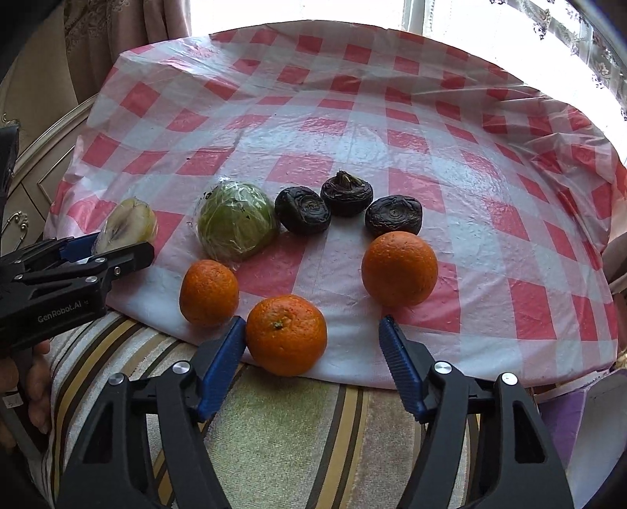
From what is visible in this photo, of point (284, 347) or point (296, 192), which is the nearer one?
point (284, 347)

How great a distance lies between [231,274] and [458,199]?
221 millimetres

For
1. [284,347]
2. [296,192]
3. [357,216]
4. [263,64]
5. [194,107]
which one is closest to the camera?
[284,347]

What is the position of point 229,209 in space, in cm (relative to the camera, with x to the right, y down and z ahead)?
(-5.5, -3.2, 14.5)

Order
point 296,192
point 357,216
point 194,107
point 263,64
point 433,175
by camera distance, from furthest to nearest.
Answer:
point 263,64
point 194,107
point 433,175
point 357,216
point 296,192

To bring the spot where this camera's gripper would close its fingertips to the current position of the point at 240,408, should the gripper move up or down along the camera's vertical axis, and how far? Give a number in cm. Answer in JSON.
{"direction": "down", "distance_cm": 3.5}

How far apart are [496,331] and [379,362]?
94 millimetres

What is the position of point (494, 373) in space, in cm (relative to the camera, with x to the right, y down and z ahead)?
(11.8, 7.4, 11.3)

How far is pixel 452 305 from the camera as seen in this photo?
0.471 ft

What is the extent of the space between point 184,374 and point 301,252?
4.54 inches

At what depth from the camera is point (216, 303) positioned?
0.377ft

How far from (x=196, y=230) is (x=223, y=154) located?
131 millimetres

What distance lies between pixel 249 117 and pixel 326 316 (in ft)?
1.06

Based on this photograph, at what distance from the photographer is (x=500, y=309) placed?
0.14 meters

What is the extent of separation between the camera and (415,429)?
0.09 metres

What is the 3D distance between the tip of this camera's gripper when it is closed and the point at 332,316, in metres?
0.01

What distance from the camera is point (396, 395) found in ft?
0.37

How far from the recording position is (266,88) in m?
0.39

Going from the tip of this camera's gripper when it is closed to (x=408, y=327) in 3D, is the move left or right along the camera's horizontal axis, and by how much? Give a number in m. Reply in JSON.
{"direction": "right", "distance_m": 0.056}

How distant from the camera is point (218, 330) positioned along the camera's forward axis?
13.2 cm

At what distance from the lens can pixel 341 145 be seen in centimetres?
25.6

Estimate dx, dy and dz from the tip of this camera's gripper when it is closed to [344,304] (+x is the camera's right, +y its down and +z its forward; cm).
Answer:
(1.7, -0.9, 1.6)

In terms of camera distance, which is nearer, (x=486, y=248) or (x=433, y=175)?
(x=486, y=248)

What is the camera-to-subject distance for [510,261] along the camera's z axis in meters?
0.17

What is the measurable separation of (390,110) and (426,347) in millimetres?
390

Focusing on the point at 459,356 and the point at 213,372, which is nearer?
the point at 213,372

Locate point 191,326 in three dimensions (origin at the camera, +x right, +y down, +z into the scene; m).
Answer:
(-0.077, 0.042, 0.133)
